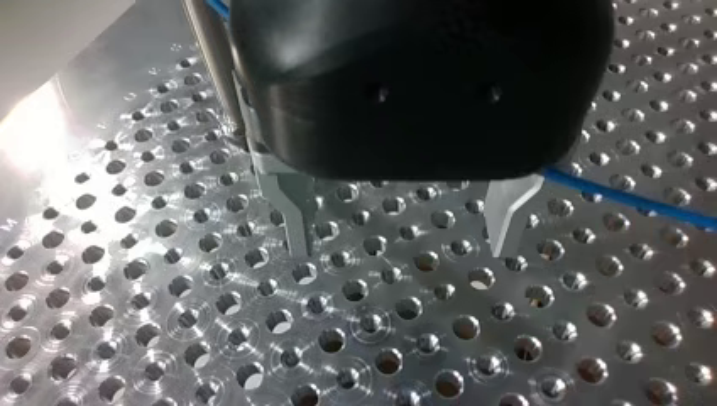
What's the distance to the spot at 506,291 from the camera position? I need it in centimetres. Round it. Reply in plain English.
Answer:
In camera coordinates, the spot at 506,291 has a depth of 18 centimeters.
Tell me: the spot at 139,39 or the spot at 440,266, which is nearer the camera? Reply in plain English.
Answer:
The spot at 139,39 and the spot at 440,266 differ in depth, and the closer of them is the spot at 440,266.
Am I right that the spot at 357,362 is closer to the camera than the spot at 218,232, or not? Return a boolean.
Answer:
True
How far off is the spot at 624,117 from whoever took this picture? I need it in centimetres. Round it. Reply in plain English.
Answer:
Seen from the camera, the spot at 624,117 lies at a depth of 22 centimeters.
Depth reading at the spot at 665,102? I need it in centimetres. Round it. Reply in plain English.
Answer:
From the lens, the spot at 665,102 is about 23 centimeters away.
